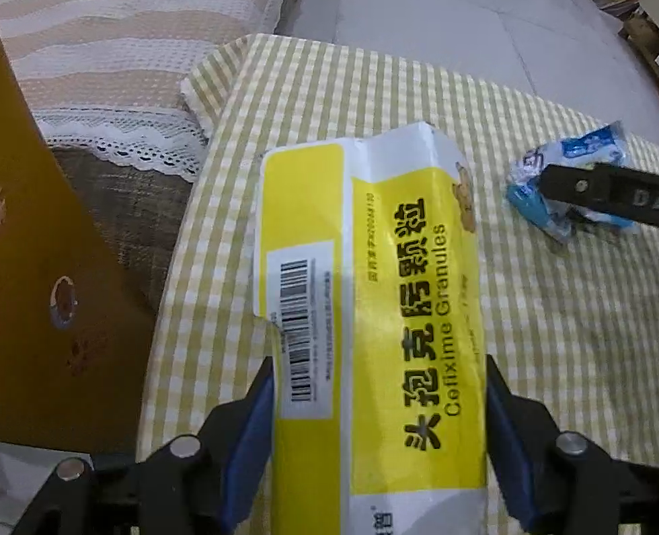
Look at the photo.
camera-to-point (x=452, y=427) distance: 86 millimetres
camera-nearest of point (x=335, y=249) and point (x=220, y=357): point (x=335, y=249)
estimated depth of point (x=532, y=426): 78 millimetres
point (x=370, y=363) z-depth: 94 millimetres
